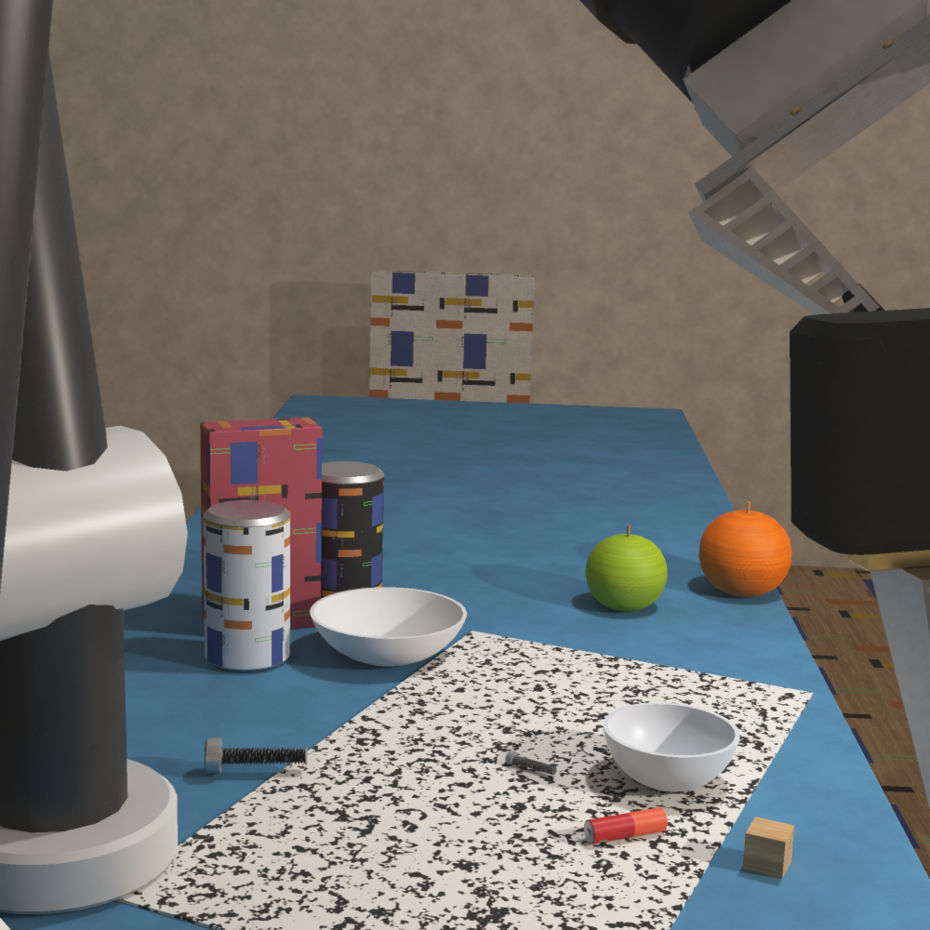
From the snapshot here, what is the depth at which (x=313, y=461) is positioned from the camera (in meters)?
1.214

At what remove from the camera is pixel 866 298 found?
0.427 m

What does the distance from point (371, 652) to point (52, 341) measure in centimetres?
43.6

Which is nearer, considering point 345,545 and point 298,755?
point 298,755

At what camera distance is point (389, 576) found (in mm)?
1391

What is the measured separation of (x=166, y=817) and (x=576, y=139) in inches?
131.94

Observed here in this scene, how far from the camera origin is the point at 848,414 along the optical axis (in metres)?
0.309

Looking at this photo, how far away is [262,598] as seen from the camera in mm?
1128

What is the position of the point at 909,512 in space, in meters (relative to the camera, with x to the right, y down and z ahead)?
(0.093, 0.010, 0.313)

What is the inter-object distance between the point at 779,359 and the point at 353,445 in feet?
7.862

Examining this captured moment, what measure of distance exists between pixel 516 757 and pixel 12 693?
34.5 cm

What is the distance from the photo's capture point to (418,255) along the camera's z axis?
160.43 inches

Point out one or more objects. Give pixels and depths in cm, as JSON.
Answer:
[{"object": "battery", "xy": [625, 825], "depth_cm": 89.0}, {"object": "can", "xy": [352, 526], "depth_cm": 125.9}]

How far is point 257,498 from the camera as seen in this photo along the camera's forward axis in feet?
3.949

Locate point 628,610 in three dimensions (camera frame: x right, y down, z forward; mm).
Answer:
(142, 127, 1301)

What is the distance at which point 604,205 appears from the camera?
4.014m

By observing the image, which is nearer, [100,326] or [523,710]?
[523,710]

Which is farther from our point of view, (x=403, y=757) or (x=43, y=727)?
(x=403, y=757)
